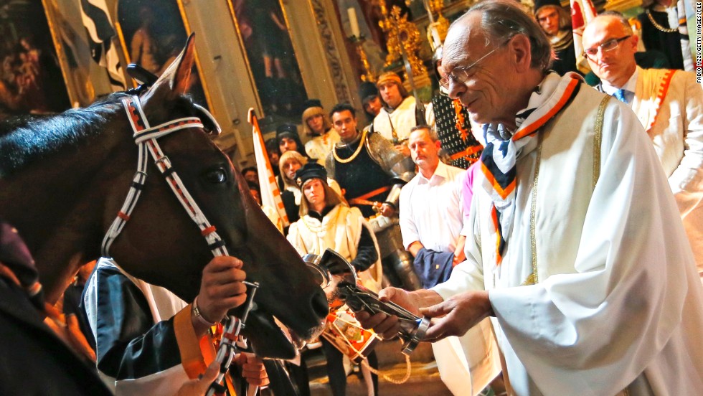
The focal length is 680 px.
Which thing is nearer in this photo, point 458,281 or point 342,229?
point 458,281

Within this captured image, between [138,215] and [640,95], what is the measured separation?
135 inches

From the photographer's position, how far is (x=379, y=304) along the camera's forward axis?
198cm

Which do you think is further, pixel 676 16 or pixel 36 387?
pixel 676 16

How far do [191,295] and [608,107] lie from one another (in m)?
1.32

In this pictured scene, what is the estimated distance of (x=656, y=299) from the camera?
5.90 feet

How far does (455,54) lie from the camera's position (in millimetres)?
2184

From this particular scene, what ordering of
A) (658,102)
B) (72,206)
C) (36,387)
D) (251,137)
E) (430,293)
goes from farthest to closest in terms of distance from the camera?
(251,137) → (658,102) → (430,293) → (72,206) → (36,387)

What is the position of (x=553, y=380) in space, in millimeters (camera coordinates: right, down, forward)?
(571, 516, 1908)

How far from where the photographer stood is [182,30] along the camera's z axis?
10.1m

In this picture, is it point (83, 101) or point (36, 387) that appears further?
point (83, 101)

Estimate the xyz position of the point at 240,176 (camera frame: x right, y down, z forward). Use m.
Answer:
(-0.32, -0.06, 1.94)

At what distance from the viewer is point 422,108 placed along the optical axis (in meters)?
7.94

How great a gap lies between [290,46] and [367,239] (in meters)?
3.96

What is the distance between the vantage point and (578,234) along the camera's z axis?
1979 mm

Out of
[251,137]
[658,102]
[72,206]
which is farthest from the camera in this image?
[251,137]

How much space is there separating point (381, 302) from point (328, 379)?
474cm

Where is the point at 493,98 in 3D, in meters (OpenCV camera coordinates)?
(0.45, -0.32, 2.16)

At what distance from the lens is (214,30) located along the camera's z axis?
9859 mm

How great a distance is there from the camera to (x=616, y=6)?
674 centimetres

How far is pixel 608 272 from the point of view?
1787 mm

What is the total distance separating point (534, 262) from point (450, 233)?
148 inches

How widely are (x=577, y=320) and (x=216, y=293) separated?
37.5 inches
